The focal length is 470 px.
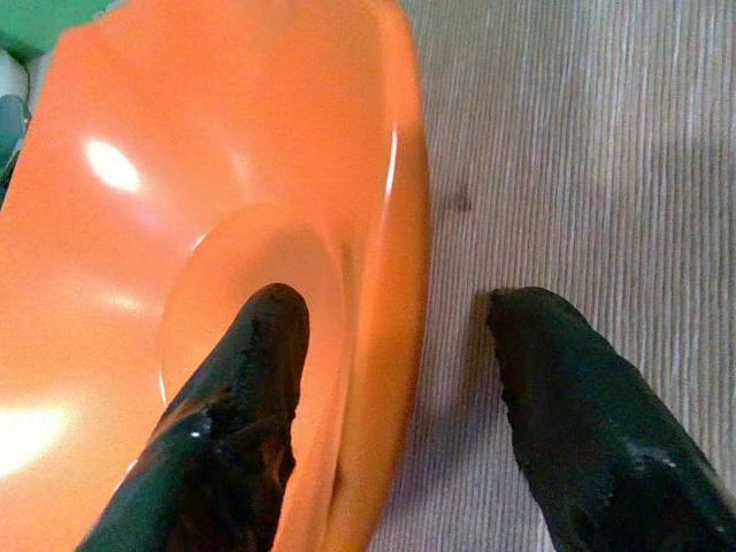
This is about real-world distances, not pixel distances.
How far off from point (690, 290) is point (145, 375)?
18.2 centimetres

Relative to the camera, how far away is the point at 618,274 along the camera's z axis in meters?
0.096

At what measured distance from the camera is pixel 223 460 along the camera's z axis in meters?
0.061

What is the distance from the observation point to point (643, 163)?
9.9 centimetres

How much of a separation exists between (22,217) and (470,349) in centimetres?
17.7

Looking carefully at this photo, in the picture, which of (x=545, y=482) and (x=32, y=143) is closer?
(x=545, y=482)

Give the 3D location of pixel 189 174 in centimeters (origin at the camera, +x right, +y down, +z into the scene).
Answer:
(-7.0, -3.8, 18.2)

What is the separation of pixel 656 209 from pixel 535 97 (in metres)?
0.042

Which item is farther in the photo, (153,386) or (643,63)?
(153,386)

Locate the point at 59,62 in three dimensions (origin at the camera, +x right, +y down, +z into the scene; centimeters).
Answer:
(-11.7, -7.9, 17.5)

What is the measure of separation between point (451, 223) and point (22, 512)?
17.7 cm

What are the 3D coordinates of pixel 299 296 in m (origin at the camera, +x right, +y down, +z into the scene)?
(-0.014, 0.005, 0.094)

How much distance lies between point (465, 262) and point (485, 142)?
3.3 centimetres

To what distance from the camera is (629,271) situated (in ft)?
0.311

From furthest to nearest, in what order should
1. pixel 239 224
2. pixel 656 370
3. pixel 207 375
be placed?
pixel 239 224 → pixel 656 370 → pixel 207 375

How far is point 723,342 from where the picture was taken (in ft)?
0.270

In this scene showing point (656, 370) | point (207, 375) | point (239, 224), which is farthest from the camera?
point (239, 224)

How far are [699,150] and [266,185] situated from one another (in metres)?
0.126

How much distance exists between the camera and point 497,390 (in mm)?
102

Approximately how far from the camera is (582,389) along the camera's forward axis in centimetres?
6.6

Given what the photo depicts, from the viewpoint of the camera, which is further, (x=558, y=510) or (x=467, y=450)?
(x=467, y=450)

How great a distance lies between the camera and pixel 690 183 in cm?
9.2

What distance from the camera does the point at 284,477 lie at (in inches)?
2.85
